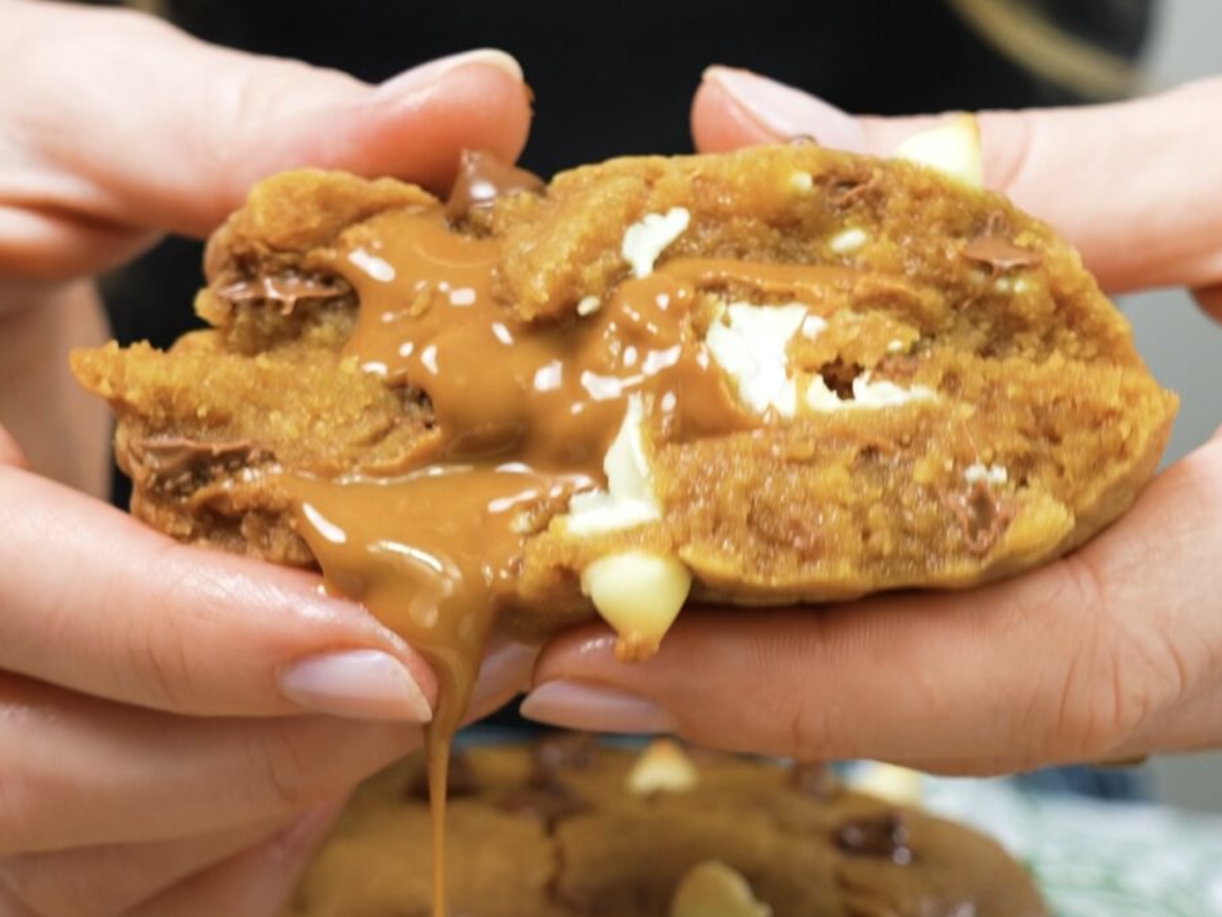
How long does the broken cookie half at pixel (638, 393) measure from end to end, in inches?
It's 3.4 inches long.
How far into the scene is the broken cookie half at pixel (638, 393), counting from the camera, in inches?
I'd say 7.9 inches.
